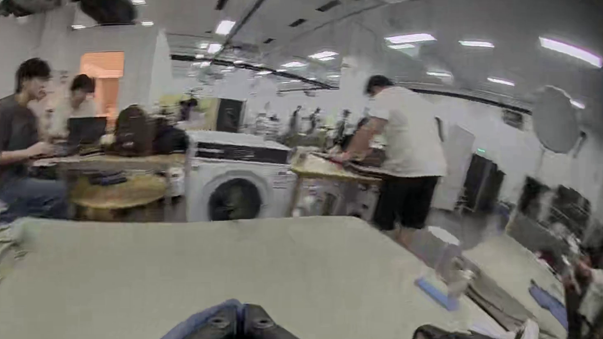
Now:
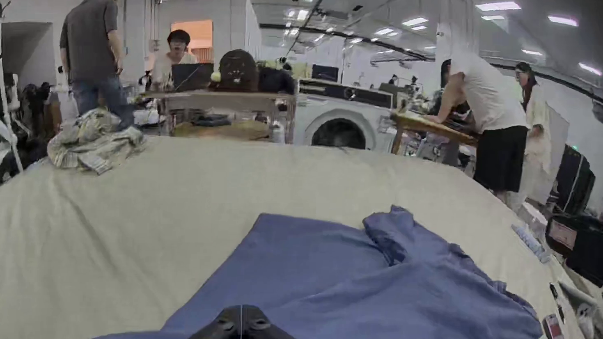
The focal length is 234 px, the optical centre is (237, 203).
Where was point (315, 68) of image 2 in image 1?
[221, 101]
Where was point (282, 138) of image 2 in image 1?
[180, 197]
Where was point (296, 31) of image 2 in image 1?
[206, 63]
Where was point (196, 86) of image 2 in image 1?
[88, 150]
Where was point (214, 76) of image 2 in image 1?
[107, 139]
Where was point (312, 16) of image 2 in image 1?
[223, 49]
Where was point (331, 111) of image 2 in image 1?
[227, 172]
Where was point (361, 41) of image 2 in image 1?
[268, 72]
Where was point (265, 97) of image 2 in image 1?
[159, 162]
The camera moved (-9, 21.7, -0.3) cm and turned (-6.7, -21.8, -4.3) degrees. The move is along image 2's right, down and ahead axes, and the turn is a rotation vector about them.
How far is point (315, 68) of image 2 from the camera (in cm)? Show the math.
Match in image 1: (221, 101)
Lens distortion: too large to triangulate
Depth by eye ≈ 634.3 cm
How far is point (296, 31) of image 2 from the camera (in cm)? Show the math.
Match in image 1: (206, 63)
Lens distortion: too large to triangulate
Depth by eye ≈ 605.6 cm
